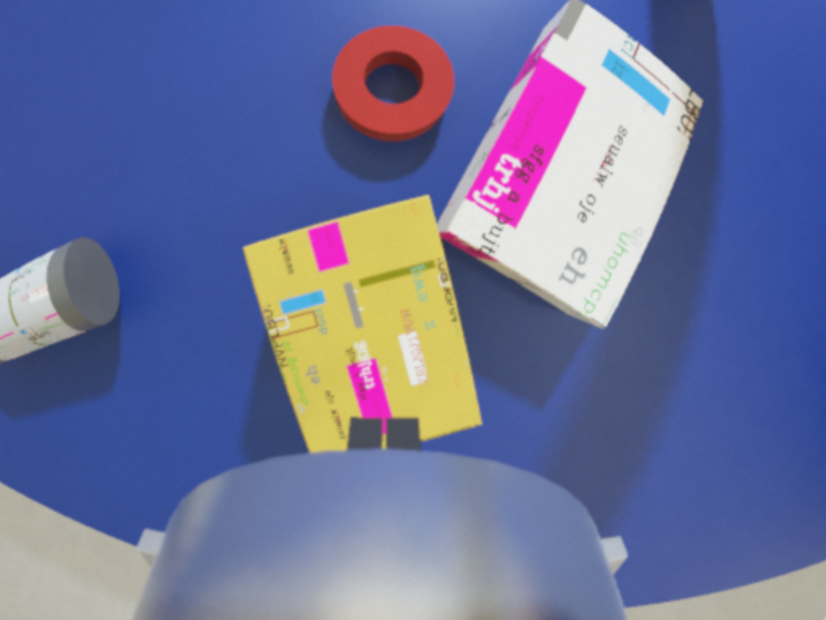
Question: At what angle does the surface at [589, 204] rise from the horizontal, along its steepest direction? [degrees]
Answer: 0

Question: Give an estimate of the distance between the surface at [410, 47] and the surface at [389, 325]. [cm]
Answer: 16

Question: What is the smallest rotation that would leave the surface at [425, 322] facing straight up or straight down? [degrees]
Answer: 0

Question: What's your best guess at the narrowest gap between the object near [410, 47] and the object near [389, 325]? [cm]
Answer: 4

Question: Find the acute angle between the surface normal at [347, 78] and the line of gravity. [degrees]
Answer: 0

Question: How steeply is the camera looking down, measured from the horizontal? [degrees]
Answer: 79

